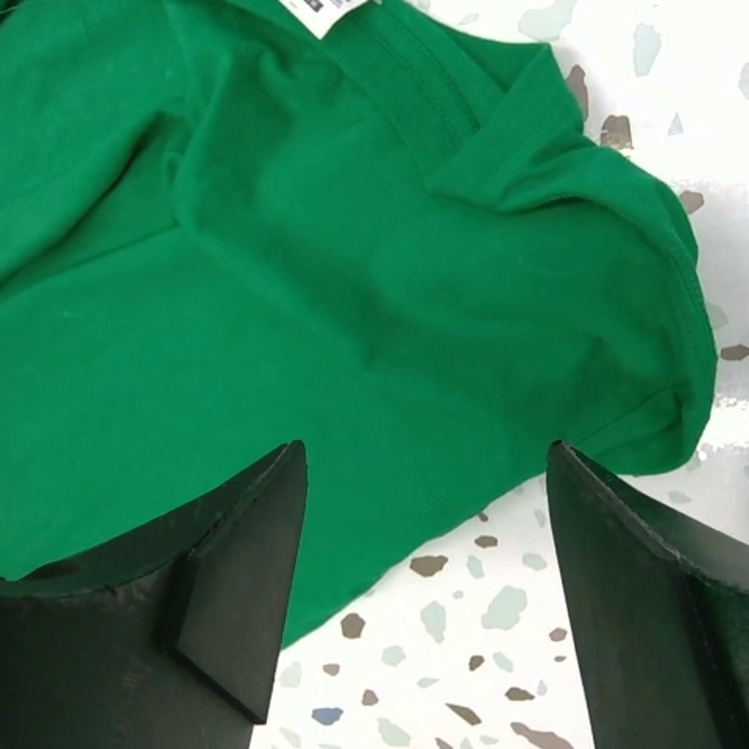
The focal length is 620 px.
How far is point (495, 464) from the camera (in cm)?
26.0
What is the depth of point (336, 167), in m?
0.253
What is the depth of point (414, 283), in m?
0.245
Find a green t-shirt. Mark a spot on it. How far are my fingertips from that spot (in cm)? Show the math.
Where the fingertips would meet: pixel (424, 458), depth: about 14.9 cm
Green t-shirt: pixel (222, 234), depth: about 25.3 cm
Forward = object depth - fingertip depth = 25.3 - 14.9 = 10.4 cm
Right of the fingertips: about -8.5 cm
Down from the fingertips: about -8.0 cm
Straight-line distance = sqrt(forward^2 + right^2 + down^2) = sqrt(10.4^2 + (-8.5)^2 + (-8.0)^2) = 15.6 cm
